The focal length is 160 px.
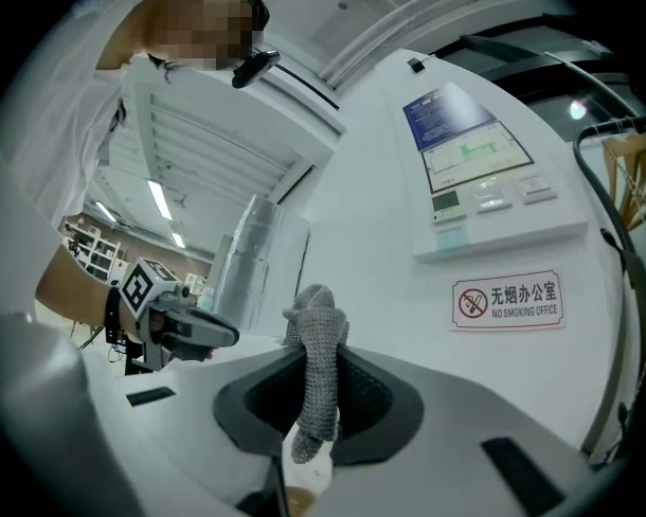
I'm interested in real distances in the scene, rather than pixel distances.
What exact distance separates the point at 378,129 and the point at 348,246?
846 millimetres

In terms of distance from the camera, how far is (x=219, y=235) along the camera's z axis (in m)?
3.438

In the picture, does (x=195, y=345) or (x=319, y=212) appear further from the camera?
(x=319, y=212)

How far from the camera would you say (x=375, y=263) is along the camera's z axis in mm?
534

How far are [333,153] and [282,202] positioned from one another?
964 millimetres

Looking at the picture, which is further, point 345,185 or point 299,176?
point 299,176

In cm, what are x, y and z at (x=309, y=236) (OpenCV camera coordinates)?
(-8.2, -13.4, 97.5)

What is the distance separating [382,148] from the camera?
0.735 metres

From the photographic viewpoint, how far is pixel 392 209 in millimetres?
555

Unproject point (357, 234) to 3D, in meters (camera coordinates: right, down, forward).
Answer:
(0.144, -0.100, 0.655)

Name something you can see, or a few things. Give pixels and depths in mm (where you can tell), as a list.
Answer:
- bowl (298, 505)
- no-smoking sign (507, 300)
- cloth (316, 360): 88 mm

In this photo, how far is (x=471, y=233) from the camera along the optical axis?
0.280 m

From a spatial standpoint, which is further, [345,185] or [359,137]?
[359,137]

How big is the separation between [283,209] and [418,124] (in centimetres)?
80.2

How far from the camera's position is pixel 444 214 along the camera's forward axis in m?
0.339

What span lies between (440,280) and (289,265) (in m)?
0.686

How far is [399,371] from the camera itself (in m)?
0.064

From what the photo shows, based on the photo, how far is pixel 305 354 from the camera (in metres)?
0.090
